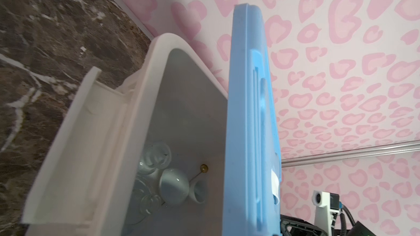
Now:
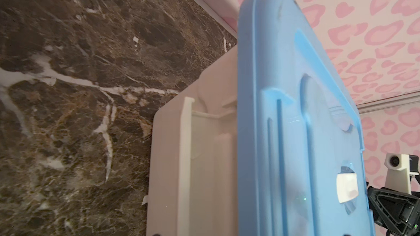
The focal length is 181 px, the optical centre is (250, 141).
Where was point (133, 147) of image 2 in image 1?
[46, 130]
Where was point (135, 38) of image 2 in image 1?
[83, 48]
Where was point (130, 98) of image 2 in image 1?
[60, 90]
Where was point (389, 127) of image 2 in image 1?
[317, 179]
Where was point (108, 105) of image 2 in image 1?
[33, 88]
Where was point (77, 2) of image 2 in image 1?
[35, 7]
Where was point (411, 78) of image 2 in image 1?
[328, 140]
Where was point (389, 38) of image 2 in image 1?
[305, 105]
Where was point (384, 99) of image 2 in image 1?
[312, 155]
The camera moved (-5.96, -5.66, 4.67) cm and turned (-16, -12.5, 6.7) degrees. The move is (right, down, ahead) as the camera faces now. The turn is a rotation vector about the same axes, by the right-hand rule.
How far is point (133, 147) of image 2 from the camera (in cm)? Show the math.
Same point in image 1: (46, 130)
Lens distortion: small
Corrected for the turn = (46, 130) rotated by (16, 12.5, -6.7) degrees = (111, 103)
Shift in y = 103 - 147 = -44 px
Pixels from centre = 103 - 141 = -38 px
Depth = (focal length · move down - pixels from centre · move ahead) / shift = (181 · (-5.66) - (-38) · 4.67) / (-44) = (-1024.46 - (-177.46)) / (-44) = -847 / (-44) = 19.2 cm
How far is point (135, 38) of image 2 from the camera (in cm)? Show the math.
Same point in image 1: (83, 48)
Lens distortion: small, but non-square pixels can throw off triangulation
Estimated depth ≈ 21.4 cm
